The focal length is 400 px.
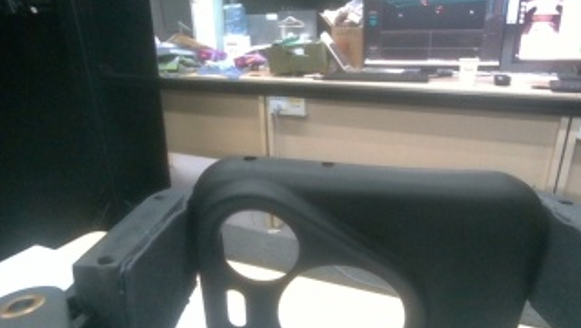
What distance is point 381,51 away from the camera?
71.53 inches

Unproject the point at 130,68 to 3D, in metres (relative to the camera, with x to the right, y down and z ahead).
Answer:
(-0.551, -0.331, 1.422)

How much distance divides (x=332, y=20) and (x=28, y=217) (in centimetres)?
145.9

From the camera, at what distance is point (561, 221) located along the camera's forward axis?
7.6cm

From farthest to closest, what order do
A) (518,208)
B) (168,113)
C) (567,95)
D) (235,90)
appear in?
(168,113)
(235,90)
(567,95)
(518,208)

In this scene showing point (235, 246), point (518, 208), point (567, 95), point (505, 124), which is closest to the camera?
point (518, 208)

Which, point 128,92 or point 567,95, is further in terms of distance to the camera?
point 128,92

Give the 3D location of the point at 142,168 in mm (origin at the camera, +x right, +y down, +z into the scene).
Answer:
(-554, 18, 1538)

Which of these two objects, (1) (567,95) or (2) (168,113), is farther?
(2) (168,113)

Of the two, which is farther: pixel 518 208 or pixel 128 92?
pixel 128 92

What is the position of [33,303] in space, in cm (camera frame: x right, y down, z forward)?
(-4.2, 2.3, 6.6)

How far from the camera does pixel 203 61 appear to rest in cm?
209.9

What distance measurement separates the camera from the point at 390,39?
1.781 m

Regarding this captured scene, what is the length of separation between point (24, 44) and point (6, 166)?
393 millimetres

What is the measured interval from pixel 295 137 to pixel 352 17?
2.017ft

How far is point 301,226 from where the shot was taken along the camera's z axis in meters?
0.081

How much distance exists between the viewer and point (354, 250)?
8.1 centimetres

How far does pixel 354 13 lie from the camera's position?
1812mm

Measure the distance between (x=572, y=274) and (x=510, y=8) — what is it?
1815 millimetres

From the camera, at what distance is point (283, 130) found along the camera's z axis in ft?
5.830

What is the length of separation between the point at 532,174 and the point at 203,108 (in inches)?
56.65

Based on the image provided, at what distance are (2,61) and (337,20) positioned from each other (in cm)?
129.2

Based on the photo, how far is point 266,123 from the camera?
5.856 feet
